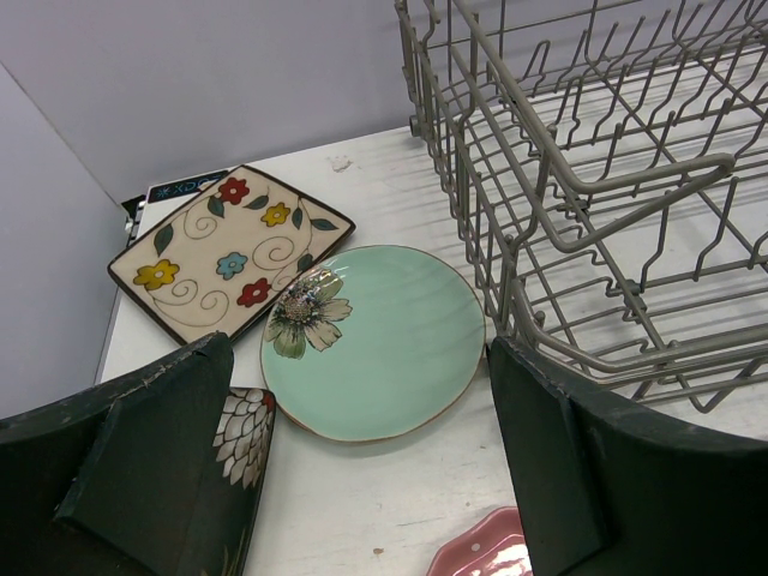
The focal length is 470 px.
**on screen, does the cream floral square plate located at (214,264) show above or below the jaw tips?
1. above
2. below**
1

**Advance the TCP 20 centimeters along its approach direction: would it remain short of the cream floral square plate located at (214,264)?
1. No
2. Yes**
2

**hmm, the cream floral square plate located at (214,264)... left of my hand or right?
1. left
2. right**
1

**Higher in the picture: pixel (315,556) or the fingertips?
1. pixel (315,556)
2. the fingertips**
2

